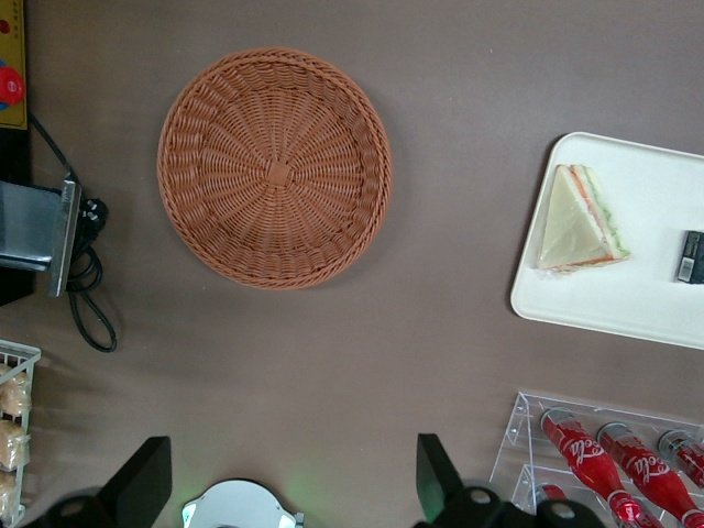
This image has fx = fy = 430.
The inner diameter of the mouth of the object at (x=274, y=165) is 27 centimeters.
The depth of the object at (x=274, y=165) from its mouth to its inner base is 5 centimeters.
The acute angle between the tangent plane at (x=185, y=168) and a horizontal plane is 56°.
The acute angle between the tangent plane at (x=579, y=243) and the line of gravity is 10°.
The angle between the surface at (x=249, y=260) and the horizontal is 48°.
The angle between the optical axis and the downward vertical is 14°.
